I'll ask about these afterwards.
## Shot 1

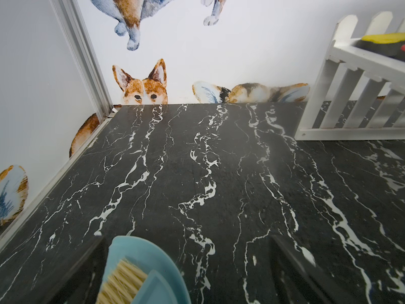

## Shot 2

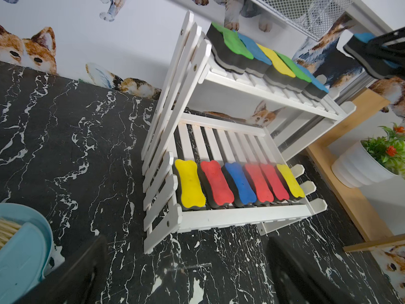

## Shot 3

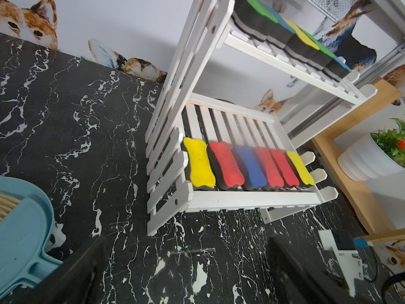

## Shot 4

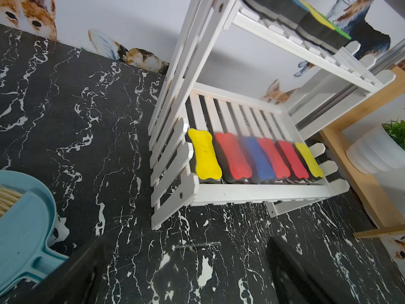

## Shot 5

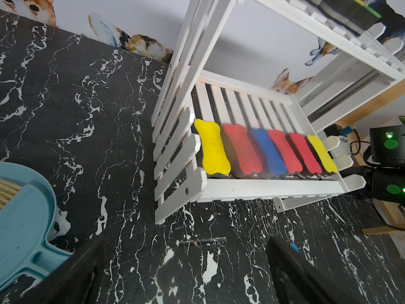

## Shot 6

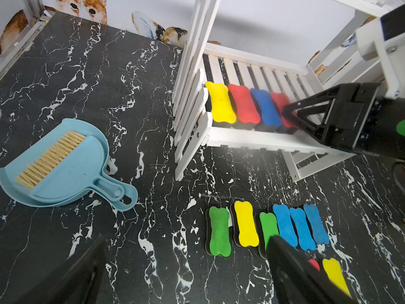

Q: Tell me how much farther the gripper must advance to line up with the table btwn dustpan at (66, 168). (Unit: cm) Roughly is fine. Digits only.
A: 17
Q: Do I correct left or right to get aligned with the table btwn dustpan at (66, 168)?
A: left
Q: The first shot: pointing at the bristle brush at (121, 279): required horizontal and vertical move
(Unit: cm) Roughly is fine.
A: left 6, down 9
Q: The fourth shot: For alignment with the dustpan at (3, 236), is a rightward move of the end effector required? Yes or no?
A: no
